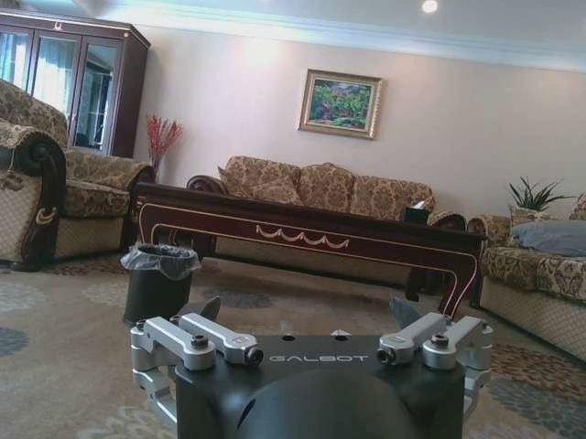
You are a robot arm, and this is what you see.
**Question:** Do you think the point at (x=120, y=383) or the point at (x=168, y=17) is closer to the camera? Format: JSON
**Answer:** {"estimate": "point at (x=120, y=383)"}

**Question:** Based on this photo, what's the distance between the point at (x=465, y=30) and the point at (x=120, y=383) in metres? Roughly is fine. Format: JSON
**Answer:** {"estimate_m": 4.1}

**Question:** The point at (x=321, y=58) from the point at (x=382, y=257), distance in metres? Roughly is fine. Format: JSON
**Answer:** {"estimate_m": 2.8}

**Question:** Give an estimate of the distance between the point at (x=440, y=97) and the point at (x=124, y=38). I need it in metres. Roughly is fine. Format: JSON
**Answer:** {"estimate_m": 3.3}

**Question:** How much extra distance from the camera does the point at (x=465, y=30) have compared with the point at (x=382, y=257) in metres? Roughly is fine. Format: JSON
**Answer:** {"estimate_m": 1.8}

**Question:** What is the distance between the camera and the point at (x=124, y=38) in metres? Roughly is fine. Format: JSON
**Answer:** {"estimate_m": 3.6}

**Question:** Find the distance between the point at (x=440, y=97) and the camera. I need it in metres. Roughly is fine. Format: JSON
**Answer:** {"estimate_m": 3.7}

